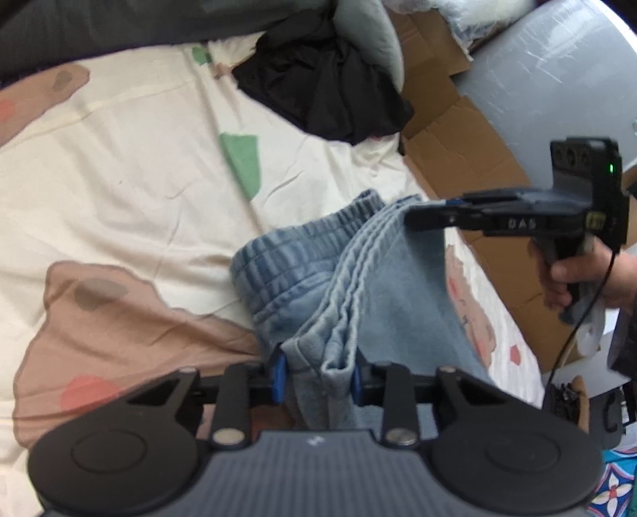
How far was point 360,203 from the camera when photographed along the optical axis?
9.18 inches

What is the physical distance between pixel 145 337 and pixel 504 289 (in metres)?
0.750

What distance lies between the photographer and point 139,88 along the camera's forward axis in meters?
0.213

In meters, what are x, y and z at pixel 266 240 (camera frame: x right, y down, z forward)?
(-0.030, -0.026, 0.178)

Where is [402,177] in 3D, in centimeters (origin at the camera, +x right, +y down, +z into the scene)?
(14.6, -17.6, 45.8)

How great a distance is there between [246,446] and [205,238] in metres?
0.173

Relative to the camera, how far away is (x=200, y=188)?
213 millimetres

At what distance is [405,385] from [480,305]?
489mm

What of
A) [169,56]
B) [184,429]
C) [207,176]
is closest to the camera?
[184,429]

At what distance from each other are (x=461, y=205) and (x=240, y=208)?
17.5 centimetres

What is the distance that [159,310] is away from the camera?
16.4 cm

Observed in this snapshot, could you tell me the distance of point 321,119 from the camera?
0.334m

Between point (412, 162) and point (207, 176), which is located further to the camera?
point (412, 162)

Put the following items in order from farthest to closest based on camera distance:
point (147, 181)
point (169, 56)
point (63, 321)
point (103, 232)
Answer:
point (169, 56)
point (147, 181)
point (103, 232)
point (63, 321)

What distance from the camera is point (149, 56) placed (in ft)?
0.773

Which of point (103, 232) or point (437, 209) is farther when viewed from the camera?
point (437, 209)

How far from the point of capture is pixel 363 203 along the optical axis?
9.18 inches

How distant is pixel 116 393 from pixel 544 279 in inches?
13.44

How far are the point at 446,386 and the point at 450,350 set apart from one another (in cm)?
12.5

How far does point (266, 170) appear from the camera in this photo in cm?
25.6

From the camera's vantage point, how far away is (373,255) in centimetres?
18.1

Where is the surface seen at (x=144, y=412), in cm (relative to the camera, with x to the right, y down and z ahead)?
(-4.5, 3.4, 6.3)

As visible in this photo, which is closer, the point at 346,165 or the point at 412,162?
the point at 346,165
